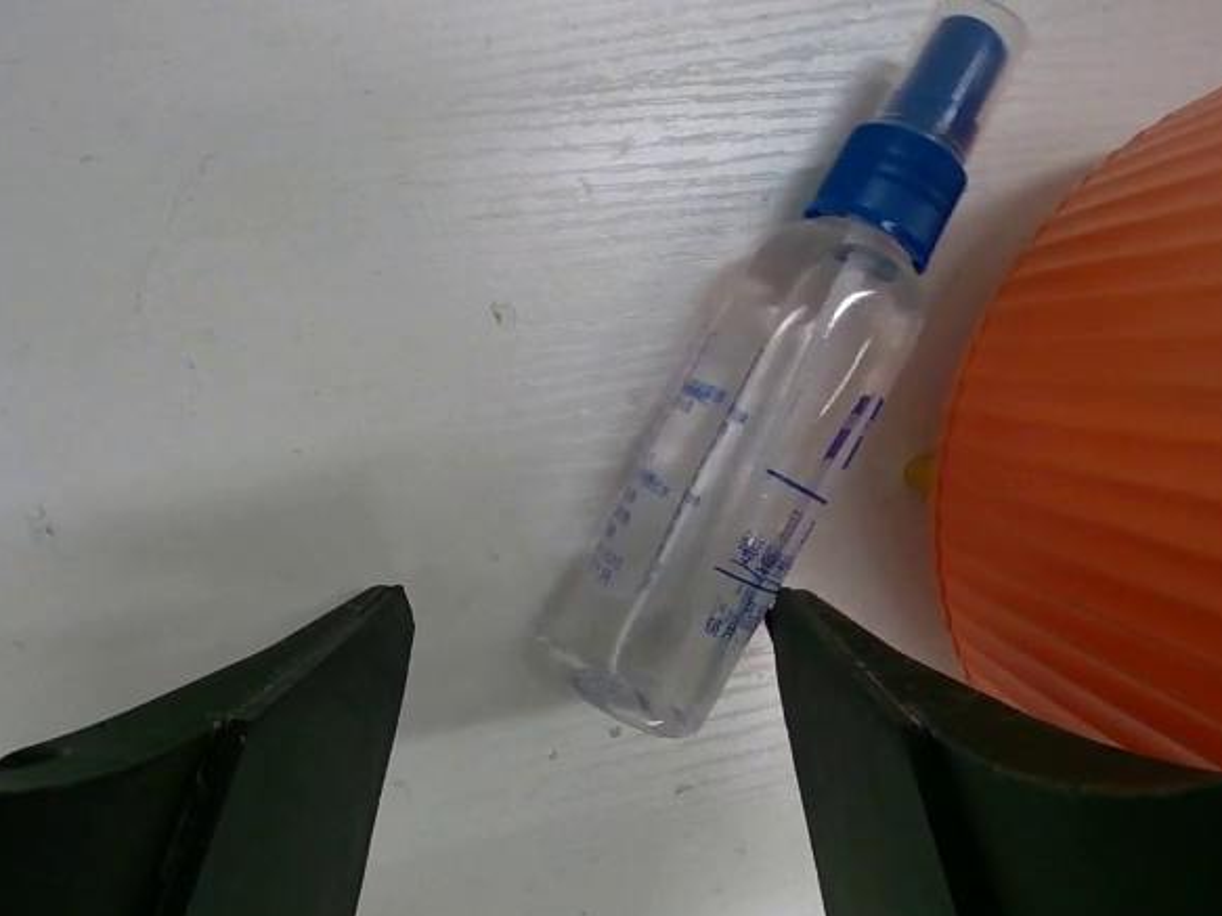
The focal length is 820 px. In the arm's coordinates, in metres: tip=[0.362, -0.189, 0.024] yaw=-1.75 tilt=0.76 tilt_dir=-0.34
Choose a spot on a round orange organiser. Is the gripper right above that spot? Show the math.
Round orange organiser: at (1111, 497)
Where the gripper would land: (584, 592)
Gap right in the picture ≈ 0.057 m
Gap up in the picture ≈ 0.026 m
Picture right, in the arm's axes = (cos(yaw), sin(yaw)) = (cos(-1.75), sin(-1.75)) = (-0.178, -0.984)
Picture up, in the arm's axes = (-sin(yaw), cos(yaw)) = (0.984, -0.178)
Move = gap right × picture right + gap up × picture up = 0.057 × (-0.178, -0.984) + 0.026 × (0.984, -0.178) = (0.015, -0.061) m
New position = tip + move = (0.362, -0.189) + (0.015, -0.061) = (0.377, -0.250) m
Length of the move = √(0.015² + (-0.061)²) = 0.063 m
Lined up (within 0.02 m)? 0.063 ≥ 0.02, so no
